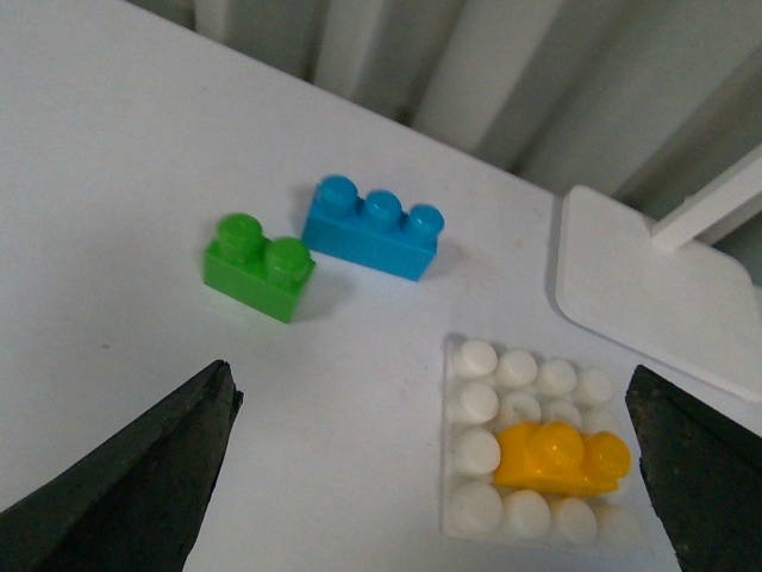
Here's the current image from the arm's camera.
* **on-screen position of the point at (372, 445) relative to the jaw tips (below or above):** Below
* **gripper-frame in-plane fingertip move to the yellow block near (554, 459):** 8 centimetres to the right, 14 centimetres down
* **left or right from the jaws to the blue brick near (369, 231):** Left
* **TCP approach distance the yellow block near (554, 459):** 10 centimetres
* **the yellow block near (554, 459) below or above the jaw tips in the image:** Below
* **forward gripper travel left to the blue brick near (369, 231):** 22 centimetres
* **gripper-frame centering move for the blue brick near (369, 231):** 2 centimetres to the left, 6 centimetres down
